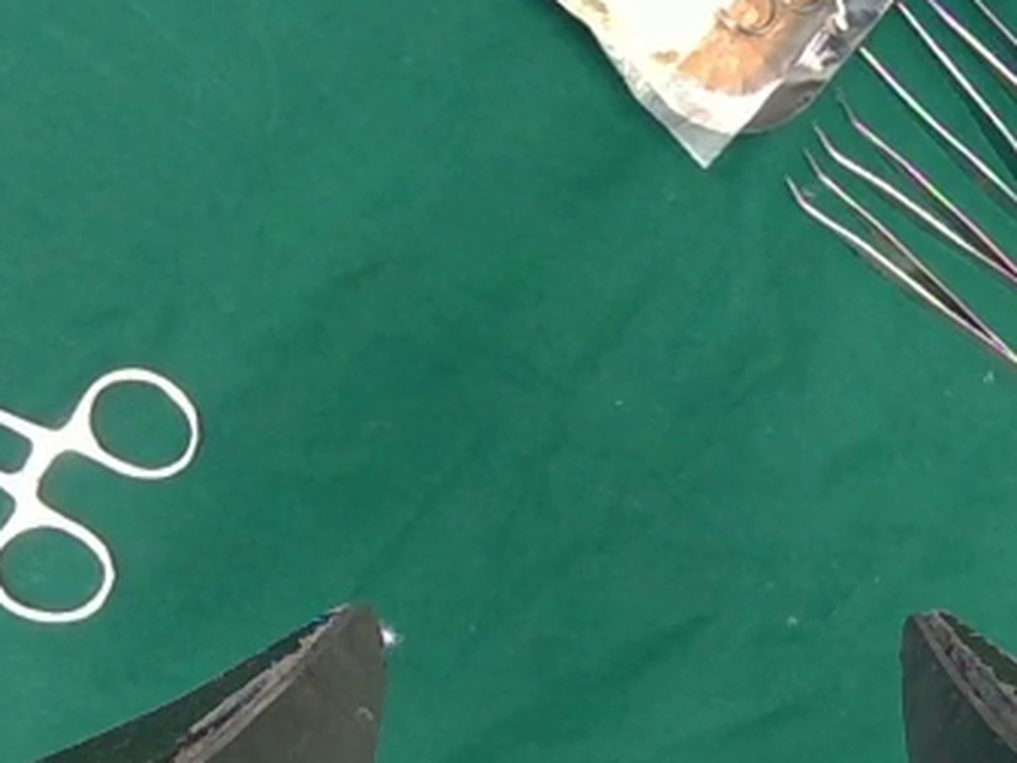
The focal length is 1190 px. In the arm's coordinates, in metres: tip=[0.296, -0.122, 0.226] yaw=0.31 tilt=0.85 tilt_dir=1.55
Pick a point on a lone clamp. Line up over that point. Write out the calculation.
Lone clamp: pixel (31, 471)
Spot straight below the gripper: (432, 495)
Offset right in the image ≈ -0.104 m
Offset up in the image ≈ 0.009 m
Image right, in the arm's axes = (cos(yaw), sin(yaw)) = (cos(0.31), sin(0.31)) = (0.952, 0.305)
Image up, in the arm's axes = (-sin(yaw), cos(yaw)) = (-0.305, 0.952)
Move = offset right × image right + offset up × image up = -0.104 × (0.952, 0.305) + 0.009 × (-0.305, 0.952) = (-0.102, -0.023) m
New position = tip + move = (0.296, -0.122) + (-0.102, -0.023) = (0.194, -0.145) m
Distance to move = √((-0.102)² + (-0.023)²) = 0.105 m
Lined up before the move (within 0.02 m)? 0.105 ≥ 0.02, so no
